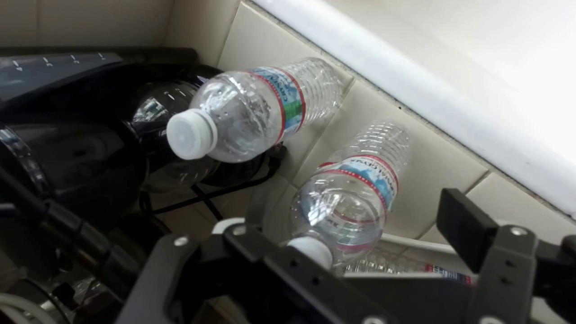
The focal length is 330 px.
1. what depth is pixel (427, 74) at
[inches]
about 12.1 in
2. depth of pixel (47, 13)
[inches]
about 11.3 in
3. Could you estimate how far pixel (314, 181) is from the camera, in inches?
about 9.2 in
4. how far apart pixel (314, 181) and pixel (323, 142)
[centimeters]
about 14.7 cm
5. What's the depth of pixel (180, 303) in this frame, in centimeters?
about 8.7 cm
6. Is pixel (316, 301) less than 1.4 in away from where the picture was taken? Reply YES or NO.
NO
